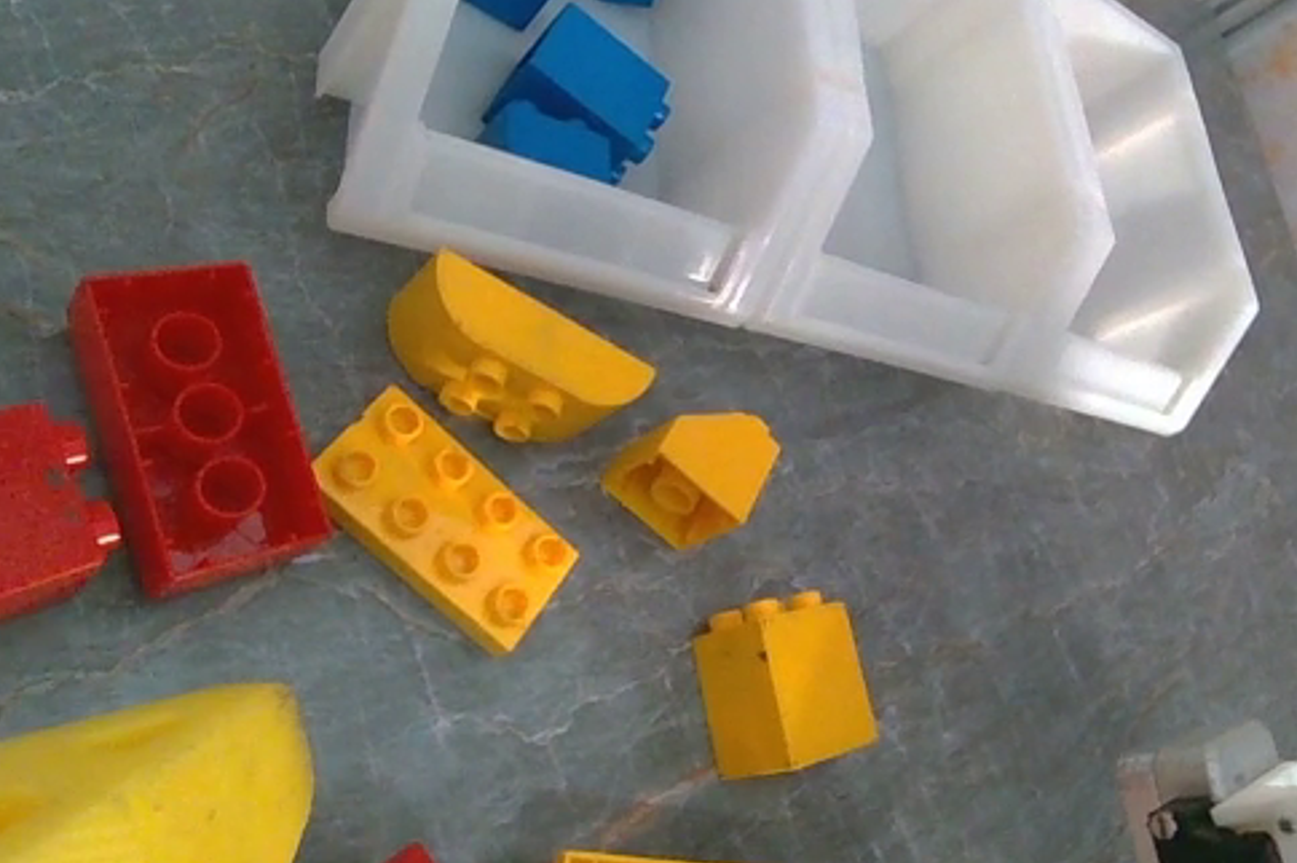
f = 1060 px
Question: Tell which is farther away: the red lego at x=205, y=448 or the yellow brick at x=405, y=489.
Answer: the yellow brick

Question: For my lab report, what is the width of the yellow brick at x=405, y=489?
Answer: 0.033 m

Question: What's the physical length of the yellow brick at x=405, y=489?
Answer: 0.063 m

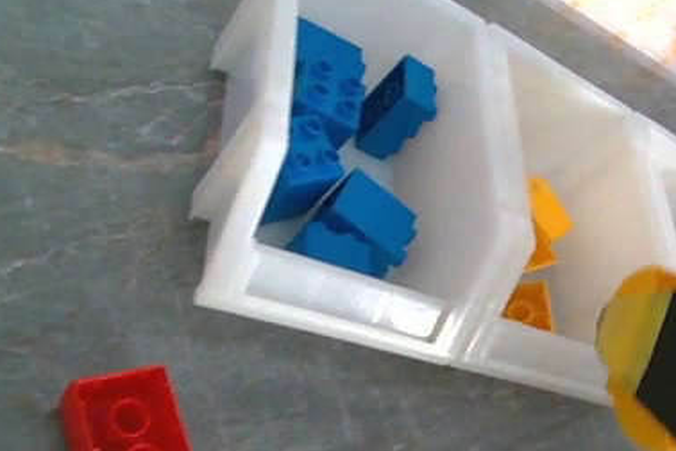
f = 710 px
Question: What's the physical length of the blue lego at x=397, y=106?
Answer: 0.056 m

